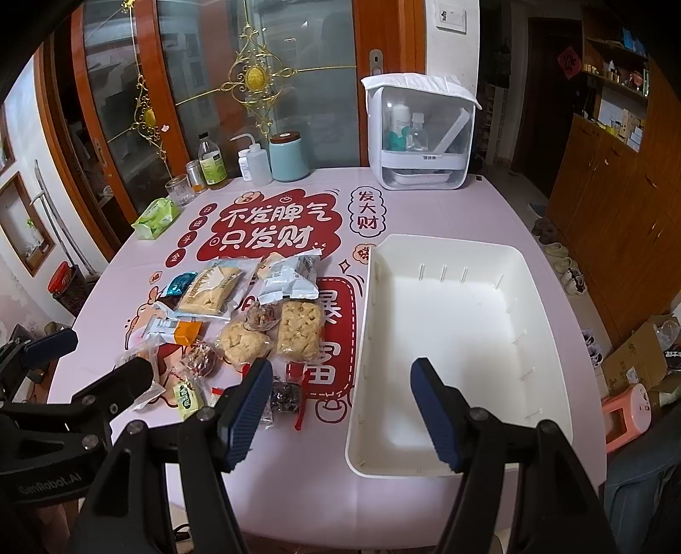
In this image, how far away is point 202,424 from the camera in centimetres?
7.2

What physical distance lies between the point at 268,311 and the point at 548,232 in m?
2.130

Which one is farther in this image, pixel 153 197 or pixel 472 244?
pixel 153 197

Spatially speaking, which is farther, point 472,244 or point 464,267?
point 464,267

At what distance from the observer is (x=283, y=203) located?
0.628m

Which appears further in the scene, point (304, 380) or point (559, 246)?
point (559, 246)

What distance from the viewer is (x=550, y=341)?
0.243 m

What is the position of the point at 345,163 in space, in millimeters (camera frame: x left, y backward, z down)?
(-15, -787, -432)

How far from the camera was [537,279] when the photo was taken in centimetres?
41.5

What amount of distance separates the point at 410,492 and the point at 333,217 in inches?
21.01

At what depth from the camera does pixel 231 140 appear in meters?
0.711

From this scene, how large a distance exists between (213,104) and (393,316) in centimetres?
83.6

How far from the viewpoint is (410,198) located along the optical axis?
1.992 ft

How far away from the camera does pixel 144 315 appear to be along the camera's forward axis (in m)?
0.419

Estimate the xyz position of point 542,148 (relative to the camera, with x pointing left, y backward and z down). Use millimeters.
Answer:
(-2249, -1901, -1621)

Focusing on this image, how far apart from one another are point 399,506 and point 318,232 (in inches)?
19.64

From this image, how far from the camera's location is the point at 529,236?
1.646ft

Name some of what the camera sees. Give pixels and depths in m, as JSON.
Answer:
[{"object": "empty white bin", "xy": [459, 340], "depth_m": 0.349}]
